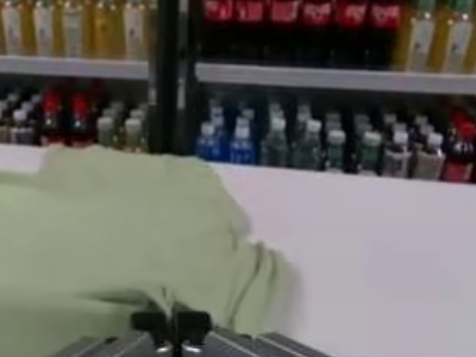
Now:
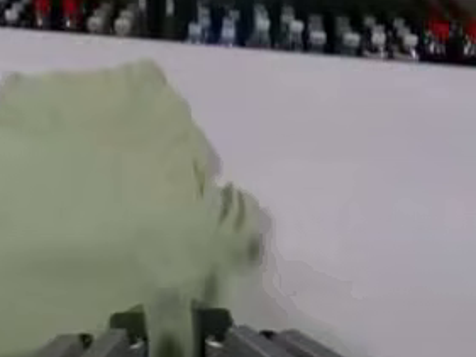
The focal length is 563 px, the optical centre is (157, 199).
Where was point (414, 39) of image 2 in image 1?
[438, 138]
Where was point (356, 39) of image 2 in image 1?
[377, 138]
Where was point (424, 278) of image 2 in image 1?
out of view
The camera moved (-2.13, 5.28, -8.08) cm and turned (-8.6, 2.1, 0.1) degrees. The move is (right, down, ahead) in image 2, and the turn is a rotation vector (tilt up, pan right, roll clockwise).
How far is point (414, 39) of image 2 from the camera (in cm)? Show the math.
Match in image 1: (438, 138)
Lens distortion: small
With the camera's turn undone = (438, 138) rotated by (8.6, -2.1, -0.1) degrees = (420, 52)
Disparity in y = 52 - 39 = 13 px
Pixels from centre = 52 - 199 = -147 px
Depth = (focal length * move down - pixels from centre * move ahead) / disparity = (563 * 5.28 - (-147) * (-8.08)) / 13 = (2972.64 - 1187.76) / 13 = 1784.88 / 13 = 137.3 cm
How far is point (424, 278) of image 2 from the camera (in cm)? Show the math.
Match in image 1: out of view, so can't triangulate
Estimated depth: about 36.9 cm
